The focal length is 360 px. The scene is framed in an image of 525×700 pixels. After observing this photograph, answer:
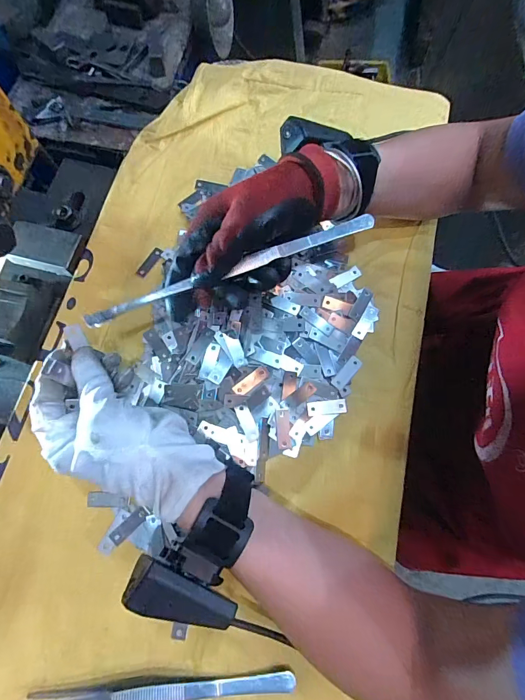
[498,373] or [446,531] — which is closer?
[498,373]

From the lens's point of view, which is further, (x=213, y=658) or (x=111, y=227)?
(x=111, y=227)

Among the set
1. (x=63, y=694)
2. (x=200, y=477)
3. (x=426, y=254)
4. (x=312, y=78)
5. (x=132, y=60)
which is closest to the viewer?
(x=200, y=477)

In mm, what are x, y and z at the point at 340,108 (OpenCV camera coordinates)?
(90, -276, 407)

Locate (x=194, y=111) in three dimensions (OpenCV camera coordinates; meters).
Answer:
(-0.076, -0.268, 0.400)

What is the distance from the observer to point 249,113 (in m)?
0.411

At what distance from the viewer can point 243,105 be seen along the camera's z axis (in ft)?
1.360

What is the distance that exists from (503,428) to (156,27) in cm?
96.0

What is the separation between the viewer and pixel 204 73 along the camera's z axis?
0.424 meters

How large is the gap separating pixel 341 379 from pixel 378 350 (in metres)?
0.046

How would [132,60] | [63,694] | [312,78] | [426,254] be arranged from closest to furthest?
[63,694]
[426,254]
[312,78]
[132,60]

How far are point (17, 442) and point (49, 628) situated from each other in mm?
147

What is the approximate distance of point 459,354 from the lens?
44.8 cm

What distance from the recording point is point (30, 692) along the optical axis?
0.268m

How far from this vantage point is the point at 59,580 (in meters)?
0.294

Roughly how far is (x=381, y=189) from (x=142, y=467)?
0.979ft

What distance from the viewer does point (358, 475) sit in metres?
0.308

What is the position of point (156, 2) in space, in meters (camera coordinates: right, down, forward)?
(-0.220, -0.727, 0.743)

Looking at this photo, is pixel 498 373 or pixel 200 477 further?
pixel 498 373

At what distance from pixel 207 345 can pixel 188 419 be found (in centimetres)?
6.8

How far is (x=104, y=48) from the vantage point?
0.721 m

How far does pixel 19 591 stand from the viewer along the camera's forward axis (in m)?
0.290

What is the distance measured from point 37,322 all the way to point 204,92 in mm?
318
